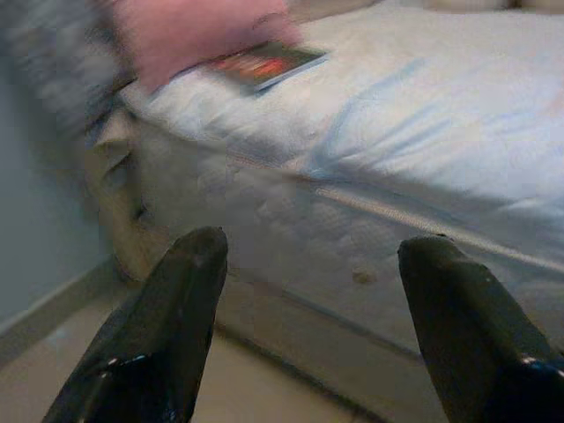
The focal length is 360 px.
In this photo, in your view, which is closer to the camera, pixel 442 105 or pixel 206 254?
pixel 206 254

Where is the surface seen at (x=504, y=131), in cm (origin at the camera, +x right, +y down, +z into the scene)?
(26.5, -9.5, 43.0)

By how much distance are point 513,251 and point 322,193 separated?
236mm

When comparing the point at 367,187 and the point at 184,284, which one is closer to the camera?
the point at 184,284

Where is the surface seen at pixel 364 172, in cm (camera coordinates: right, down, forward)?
(10.2, -4.9, 46.0)

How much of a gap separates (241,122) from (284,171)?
4.13 inches

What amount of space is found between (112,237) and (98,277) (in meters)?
0.141

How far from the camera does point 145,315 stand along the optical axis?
0.202 feet

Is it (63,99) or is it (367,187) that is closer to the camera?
(367,187)

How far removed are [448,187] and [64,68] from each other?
0.605 metres

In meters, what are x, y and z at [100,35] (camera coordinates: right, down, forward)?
(-0.307, -0.292, 0.597)

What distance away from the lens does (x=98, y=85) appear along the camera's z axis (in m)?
0.611

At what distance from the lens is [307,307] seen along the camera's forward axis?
2.035 ft

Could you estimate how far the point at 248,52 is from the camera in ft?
2.221

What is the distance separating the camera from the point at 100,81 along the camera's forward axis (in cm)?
61.1

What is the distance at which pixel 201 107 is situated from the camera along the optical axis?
58.4 centimetres

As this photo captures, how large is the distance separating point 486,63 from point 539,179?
1.139 ft

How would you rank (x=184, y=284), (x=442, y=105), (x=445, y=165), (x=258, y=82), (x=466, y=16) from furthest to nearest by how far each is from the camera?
(x=466, y=16) → (x=258, y=82) → (x=442, y=105) → (x=445, y=165) → (x=184, y=284)

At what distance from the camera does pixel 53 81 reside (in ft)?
1.905

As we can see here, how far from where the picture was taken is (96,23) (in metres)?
0.592

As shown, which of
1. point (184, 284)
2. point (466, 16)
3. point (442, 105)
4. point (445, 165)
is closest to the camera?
point (184, 284)

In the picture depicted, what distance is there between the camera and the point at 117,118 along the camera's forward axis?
655mm

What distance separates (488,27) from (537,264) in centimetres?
75.2
